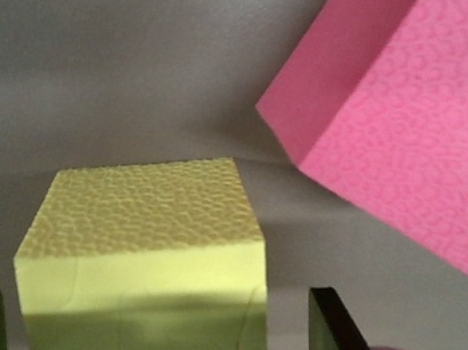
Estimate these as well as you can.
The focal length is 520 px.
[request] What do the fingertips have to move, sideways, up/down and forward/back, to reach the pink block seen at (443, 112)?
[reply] 6.6 centimeters right, 6.4 centimeters up, 4.2 centimeters back
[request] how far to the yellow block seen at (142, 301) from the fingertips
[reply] ~4.1 centimeters
